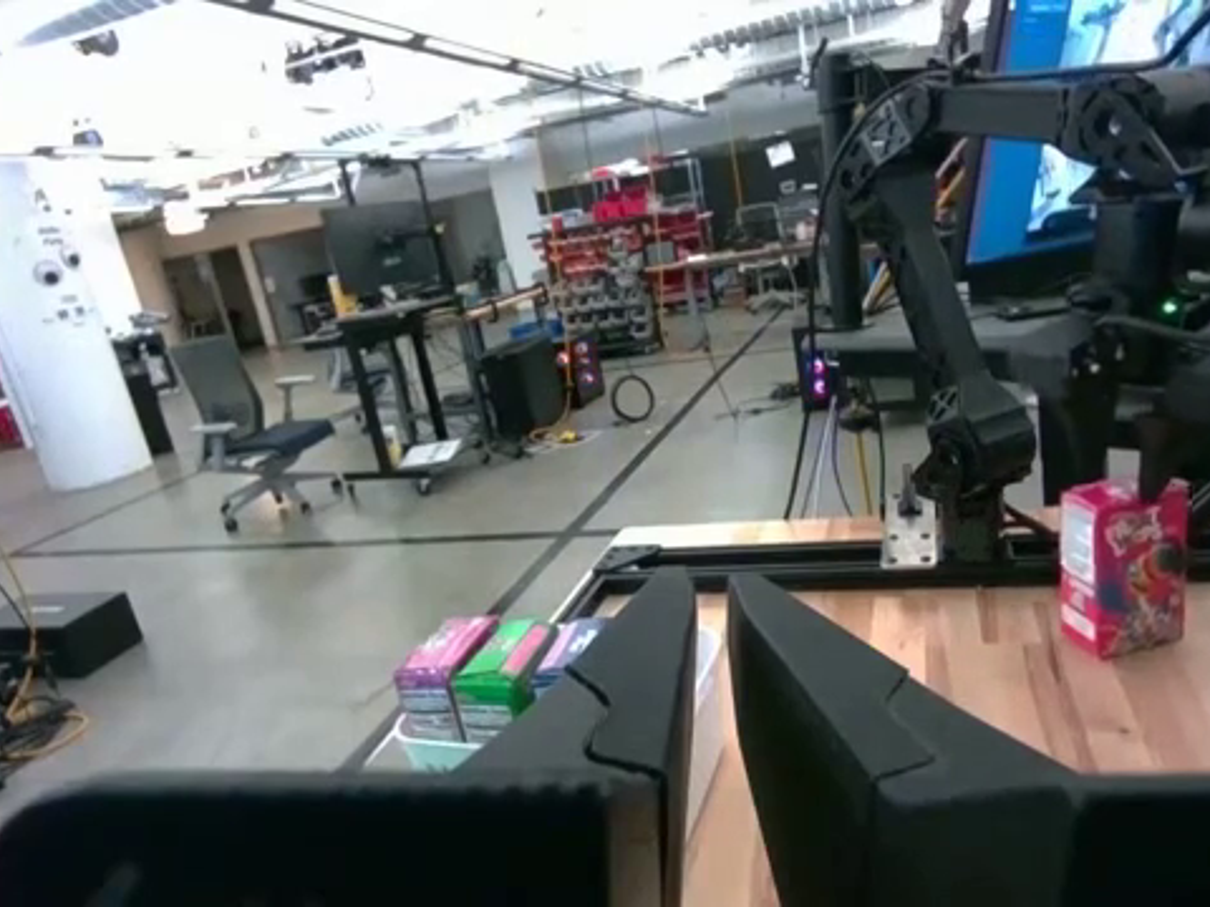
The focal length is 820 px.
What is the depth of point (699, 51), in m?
4.800
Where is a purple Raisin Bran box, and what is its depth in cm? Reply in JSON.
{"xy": [439, 656], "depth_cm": 49.7}
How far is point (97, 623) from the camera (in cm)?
251.2
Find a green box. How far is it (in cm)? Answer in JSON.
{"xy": [490, 684], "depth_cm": 47.6}
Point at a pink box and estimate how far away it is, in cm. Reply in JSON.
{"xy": [1123, 532], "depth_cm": 51.5}
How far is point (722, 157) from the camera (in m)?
4.777
